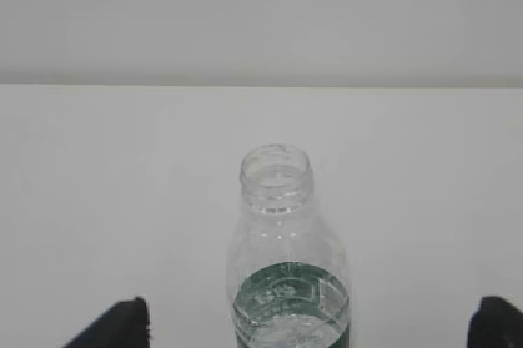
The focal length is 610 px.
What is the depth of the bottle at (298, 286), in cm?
28.7
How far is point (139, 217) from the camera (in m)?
0.469
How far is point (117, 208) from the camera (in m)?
0.478
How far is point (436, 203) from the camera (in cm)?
45.7
